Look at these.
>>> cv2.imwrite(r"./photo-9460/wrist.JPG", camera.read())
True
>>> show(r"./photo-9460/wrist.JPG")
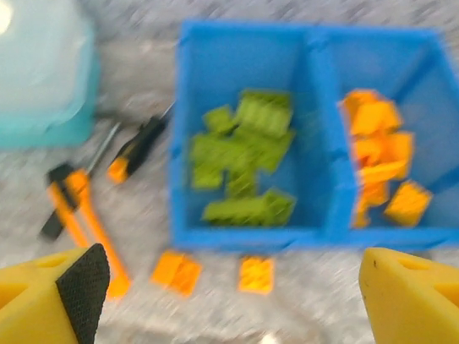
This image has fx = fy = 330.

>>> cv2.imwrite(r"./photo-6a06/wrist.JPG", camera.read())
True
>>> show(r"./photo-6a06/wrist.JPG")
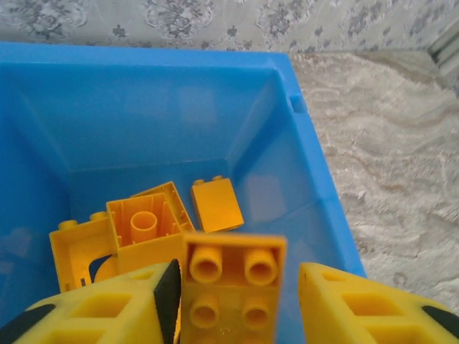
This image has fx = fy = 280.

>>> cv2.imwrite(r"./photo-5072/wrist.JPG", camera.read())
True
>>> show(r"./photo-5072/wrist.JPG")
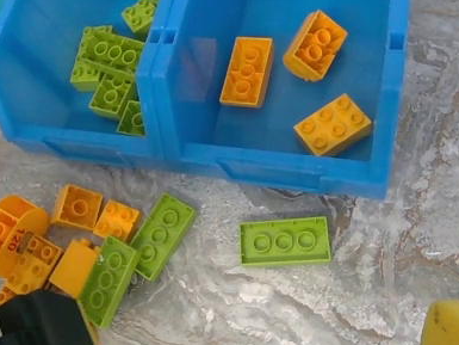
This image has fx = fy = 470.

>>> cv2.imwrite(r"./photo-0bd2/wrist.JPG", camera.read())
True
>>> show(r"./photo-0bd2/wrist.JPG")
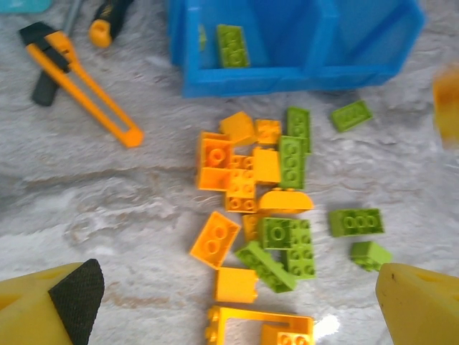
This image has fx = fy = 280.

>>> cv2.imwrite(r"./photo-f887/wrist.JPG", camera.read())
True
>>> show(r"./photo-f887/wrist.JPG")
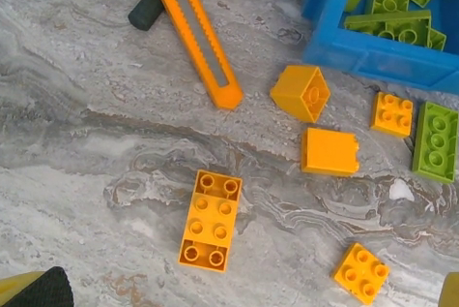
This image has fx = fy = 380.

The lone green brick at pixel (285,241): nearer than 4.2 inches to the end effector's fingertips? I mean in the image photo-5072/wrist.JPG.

No

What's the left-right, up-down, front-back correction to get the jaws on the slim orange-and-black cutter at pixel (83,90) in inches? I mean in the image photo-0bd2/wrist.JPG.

Left by 6.2 inches / up by 1.0 inches / forward by 8.8 inches

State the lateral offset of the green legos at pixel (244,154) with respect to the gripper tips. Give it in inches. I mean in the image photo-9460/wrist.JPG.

Right by 0.6 inches

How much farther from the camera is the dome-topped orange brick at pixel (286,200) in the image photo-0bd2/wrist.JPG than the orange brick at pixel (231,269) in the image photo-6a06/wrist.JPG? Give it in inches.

8.1 inches

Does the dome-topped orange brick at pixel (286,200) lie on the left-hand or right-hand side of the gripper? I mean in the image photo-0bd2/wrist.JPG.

Right

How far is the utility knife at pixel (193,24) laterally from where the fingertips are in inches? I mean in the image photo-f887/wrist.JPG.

Left by 1.8 inches

